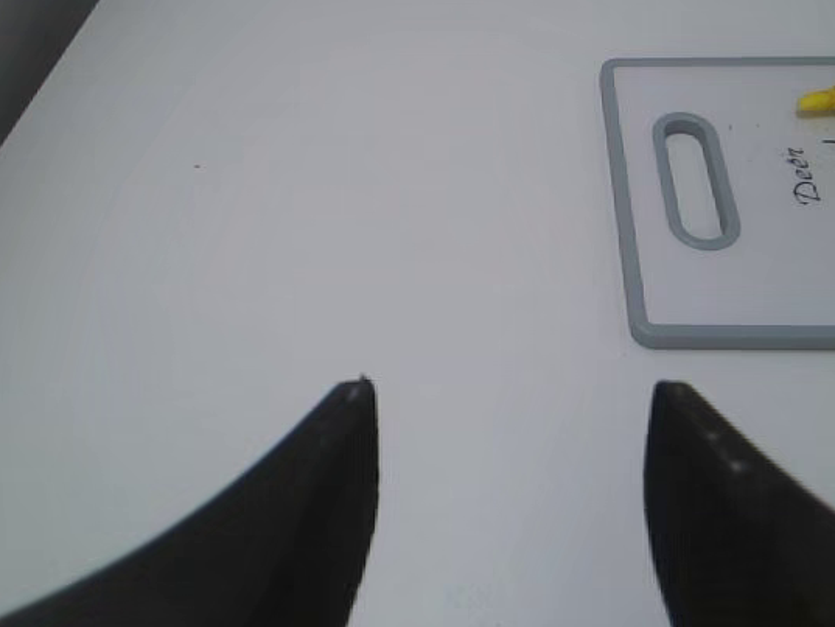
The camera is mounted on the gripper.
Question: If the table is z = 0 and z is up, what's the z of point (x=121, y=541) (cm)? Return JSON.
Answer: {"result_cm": 0.0}

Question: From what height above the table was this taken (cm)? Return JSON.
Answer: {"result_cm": 33.6}

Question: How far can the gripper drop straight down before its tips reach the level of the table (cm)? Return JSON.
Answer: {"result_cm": 22.3}

